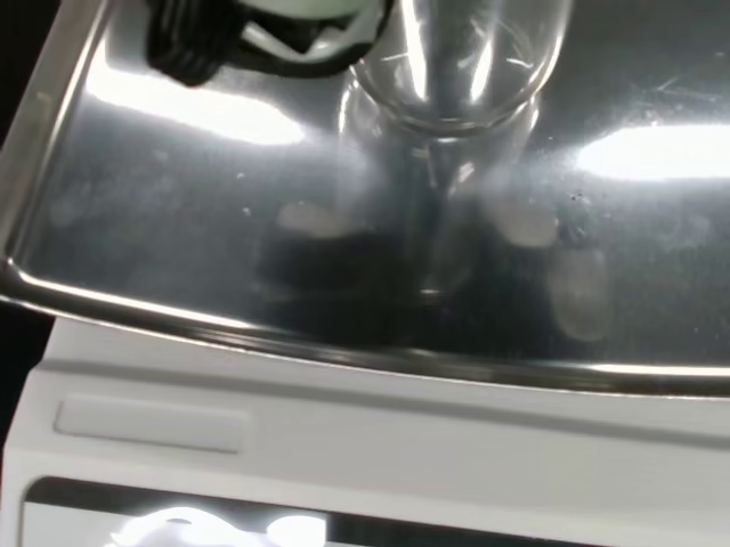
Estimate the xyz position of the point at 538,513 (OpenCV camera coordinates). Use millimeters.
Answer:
(35, 49, 144)

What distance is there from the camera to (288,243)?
154mm

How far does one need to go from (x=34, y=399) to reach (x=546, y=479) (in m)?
0.112

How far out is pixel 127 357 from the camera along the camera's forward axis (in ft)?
0.521

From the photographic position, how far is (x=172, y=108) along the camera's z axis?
169 millimetres

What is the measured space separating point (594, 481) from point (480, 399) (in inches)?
1.12

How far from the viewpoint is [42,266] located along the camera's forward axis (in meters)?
0.148

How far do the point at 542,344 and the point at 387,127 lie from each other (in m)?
0.063

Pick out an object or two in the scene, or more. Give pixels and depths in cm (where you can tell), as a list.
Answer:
- shiny pan (172, 228): 15.5 cm
- beaker (456, 80)

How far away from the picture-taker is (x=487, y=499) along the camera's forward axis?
14.5 centimetres

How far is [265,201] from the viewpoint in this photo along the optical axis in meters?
0.158

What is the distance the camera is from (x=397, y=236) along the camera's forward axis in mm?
154

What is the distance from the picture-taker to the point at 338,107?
6.63 inches

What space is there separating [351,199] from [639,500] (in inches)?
3.47

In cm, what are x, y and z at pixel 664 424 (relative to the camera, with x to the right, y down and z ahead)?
(6.4, 3.2, 15.2)

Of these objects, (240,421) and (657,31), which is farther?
(657,31)
